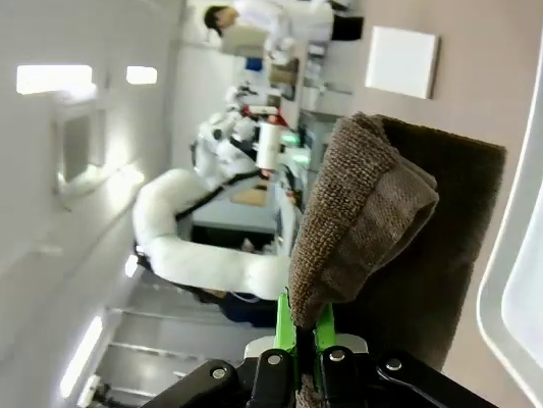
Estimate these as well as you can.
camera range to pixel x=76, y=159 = 290 cm
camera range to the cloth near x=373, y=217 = 11 cm
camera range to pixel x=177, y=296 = 458 cm
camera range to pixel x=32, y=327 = 219 cm
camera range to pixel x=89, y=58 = 286 cm
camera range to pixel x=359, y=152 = 11 cm
